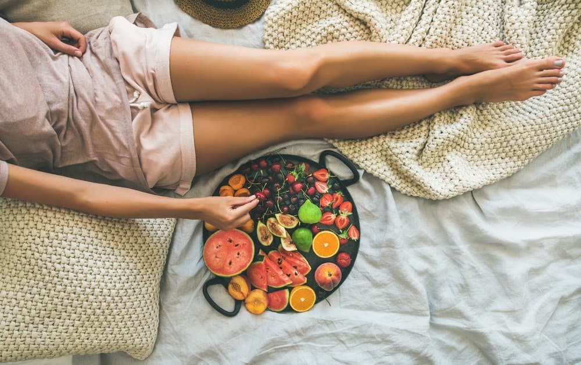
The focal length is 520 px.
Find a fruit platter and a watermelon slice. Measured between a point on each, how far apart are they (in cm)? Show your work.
Fruit platter: pixel (284, 235), depth ≈ 129.6 cm
Watermelon slice: pixel (228, 252), depth ≈ 130.0 cm
Difference across the image ≈ 14.8 cm
Depth difference = 130.0 - 129.6 = 0.4 cm
Distance = √(difference across the image² + depth difference²) = √(14.8² + 0.4²) = 14.8 cm
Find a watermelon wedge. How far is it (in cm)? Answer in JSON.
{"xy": [287, 268], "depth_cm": 131.0}
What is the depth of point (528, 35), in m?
1.35
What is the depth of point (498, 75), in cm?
130.1
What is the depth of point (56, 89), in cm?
116.8
